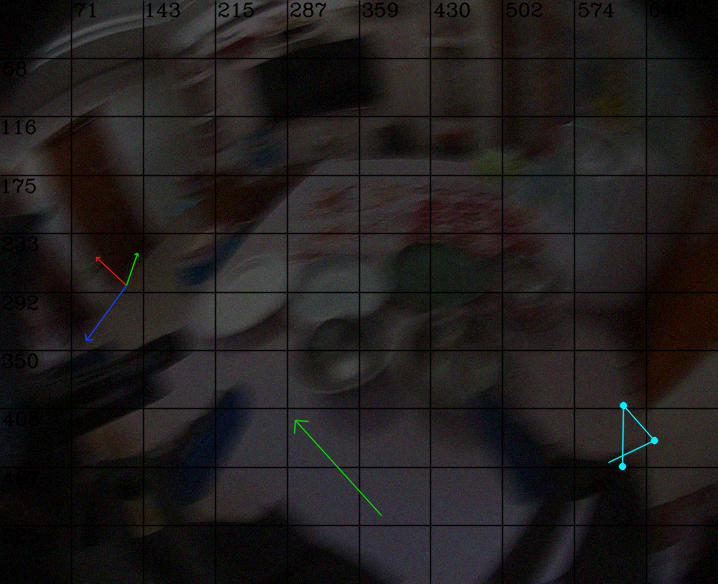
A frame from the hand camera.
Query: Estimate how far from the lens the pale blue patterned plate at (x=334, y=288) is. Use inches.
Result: ~19.0 inches.
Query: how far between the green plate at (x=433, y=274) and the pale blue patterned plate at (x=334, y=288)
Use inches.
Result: ~6.9 inches.
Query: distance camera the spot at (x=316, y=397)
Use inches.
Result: ~14.0 inches.
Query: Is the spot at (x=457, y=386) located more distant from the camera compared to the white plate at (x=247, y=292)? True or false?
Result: False.
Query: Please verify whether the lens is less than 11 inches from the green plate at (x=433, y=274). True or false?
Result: False.
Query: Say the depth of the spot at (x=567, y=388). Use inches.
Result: ~11.5 inches.
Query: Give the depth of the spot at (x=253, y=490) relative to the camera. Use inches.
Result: ~10.7 inches.
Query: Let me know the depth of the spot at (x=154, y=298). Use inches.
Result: ~75.7 inches.
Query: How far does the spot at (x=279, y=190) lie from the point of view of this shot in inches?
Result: ~84.1 inches.
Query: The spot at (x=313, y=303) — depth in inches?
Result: ~18.5 inches.
